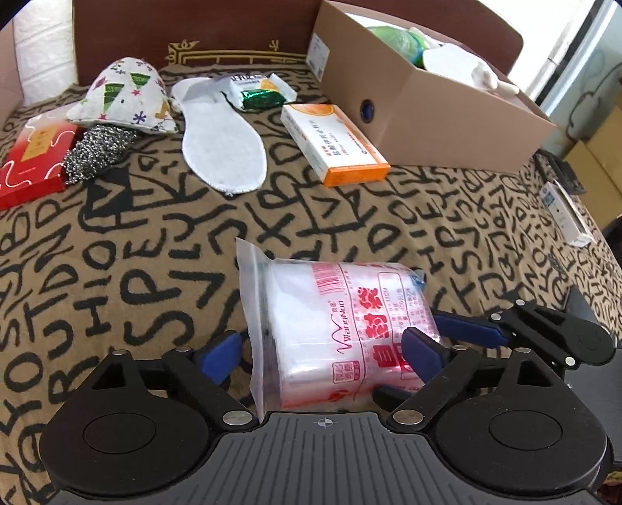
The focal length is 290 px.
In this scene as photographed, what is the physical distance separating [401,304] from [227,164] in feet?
0.571

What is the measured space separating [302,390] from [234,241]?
0.358 feet

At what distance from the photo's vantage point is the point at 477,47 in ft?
1.321

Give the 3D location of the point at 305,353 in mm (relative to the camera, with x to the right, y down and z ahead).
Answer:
(-8, 39, 124)

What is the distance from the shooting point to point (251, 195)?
0.211m

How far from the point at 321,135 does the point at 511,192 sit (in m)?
0.289

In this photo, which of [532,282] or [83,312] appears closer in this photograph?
[83,312]

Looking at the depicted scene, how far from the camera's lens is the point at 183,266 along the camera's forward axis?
16.7 cm

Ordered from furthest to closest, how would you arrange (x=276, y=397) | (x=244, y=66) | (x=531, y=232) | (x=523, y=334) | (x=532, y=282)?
(x=244, y=66) → (x=531, y=232) → (x=532, y=282) → (x=523, y=334) → (x=276, y=397)

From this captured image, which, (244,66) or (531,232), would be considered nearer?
(531,232)

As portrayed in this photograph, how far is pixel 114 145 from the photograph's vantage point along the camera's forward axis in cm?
17.7

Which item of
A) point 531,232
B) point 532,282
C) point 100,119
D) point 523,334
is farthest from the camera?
point 531,232

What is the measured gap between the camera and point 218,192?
20.5cm

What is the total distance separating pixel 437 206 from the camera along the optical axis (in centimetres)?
26.9

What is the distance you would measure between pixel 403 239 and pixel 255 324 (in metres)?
0.149

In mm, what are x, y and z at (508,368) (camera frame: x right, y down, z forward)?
(61, 34, 76)

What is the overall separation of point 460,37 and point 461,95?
1.147 feet

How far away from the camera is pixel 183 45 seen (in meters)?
0.293

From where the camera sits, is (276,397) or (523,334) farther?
(523,334)

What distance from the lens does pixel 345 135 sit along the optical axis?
0.850 ft

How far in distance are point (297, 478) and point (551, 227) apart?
472 mm

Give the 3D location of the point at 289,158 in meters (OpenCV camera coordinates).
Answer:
(-0.030, -0.095, 0.248)

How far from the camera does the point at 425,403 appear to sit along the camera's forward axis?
0.064 m
